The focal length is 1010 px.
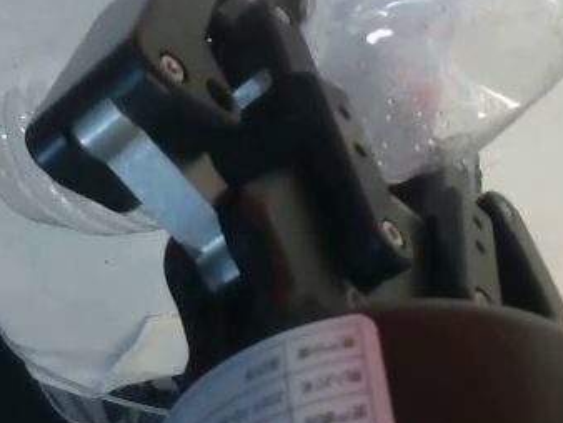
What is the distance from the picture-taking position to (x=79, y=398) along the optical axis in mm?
977

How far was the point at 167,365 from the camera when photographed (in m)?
0.87

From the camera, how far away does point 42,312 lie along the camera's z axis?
0.81 metres

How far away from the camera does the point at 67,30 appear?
1.703ft

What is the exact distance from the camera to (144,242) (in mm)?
710
